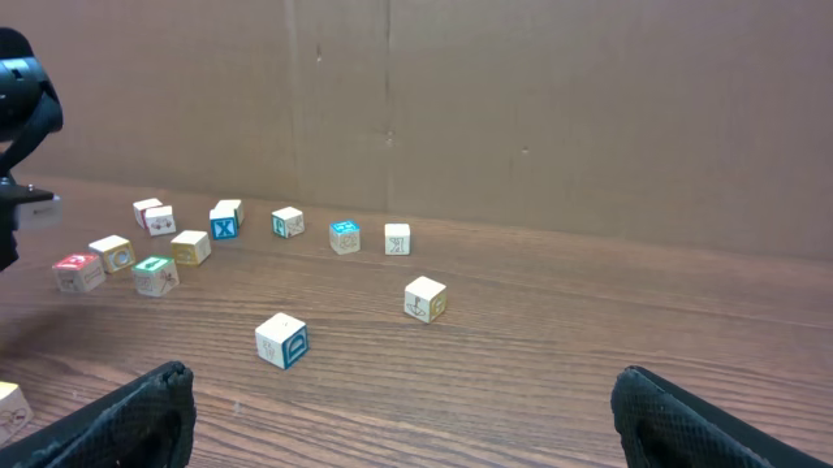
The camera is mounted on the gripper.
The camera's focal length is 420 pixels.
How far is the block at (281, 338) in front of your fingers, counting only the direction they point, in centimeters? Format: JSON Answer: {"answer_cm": 20.0}
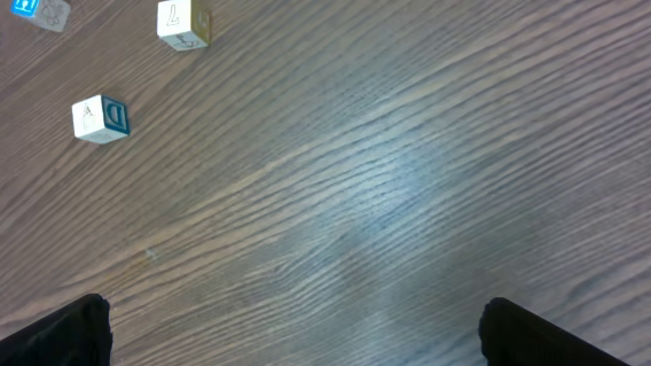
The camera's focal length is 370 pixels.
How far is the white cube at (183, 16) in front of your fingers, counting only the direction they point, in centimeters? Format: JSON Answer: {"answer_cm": 24.5}
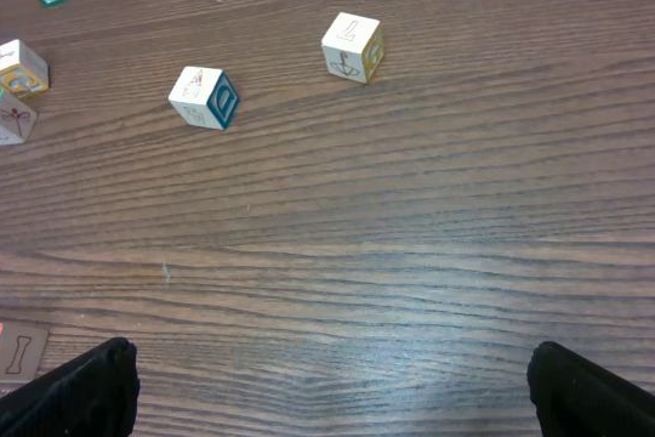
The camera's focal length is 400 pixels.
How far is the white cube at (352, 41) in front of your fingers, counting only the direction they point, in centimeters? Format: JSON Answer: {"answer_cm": 20.5}
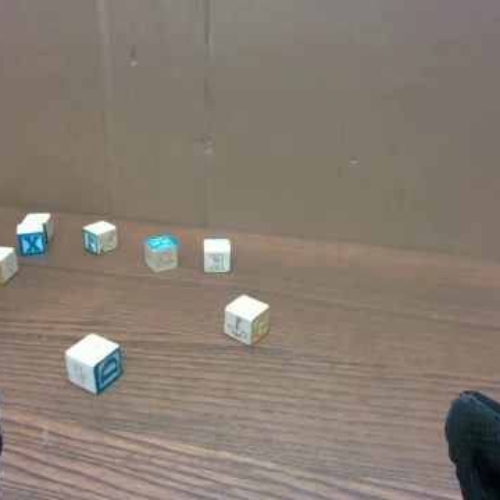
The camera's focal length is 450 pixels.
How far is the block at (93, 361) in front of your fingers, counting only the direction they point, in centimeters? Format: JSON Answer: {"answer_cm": 20.0}
